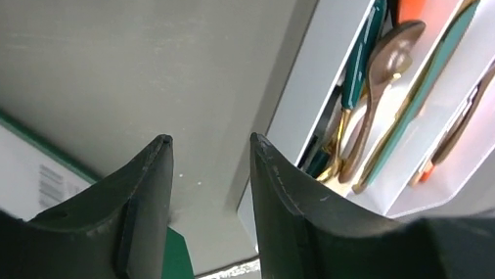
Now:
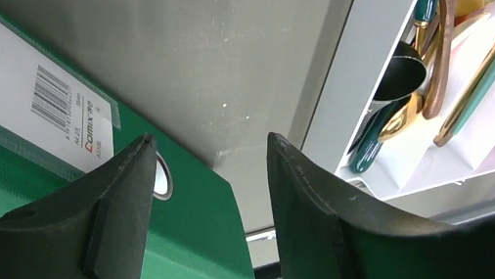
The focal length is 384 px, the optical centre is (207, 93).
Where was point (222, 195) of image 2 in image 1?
[176, 247]
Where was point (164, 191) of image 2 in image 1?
hidden
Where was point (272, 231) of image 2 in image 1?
[220, 272]
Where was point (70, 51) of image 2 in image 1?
[59, 143]
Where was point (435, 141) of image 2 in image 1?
[354, 189]
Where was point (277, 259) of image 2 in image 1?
out of view
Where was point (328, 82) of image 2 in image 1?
hidden
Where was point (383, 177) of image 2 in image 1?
hidden
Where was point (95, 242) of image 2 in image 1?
on the gripper
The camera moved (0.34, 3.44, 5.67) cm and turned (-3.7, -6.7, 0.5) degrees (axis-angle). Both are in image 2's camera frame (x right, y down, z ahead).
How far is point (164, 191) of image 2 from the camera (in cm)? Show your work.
In image 1: hidden, so can't triangulate
Depth by eye ~ 17.4 cm
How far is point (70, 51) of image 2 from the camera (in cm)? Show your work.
In image 1: (59, 143)
Lens distortion: small
Corrected for the turn = (59, 143) rotated by (3.7, 6.7, -0.5) degrees = (110, 118)
Disparity in y = 118 - 51 = 67 px
Pixels from centre = 118 - 93 = 25 px
Depth = (focal length * move down - pixels from centre * move ahead) / disparity = (384 * 3.44 - 25 * 5.67) / 67 = (1320.96 - 141.75) / 67 = 1179.21 / 67 = 17.6 cm
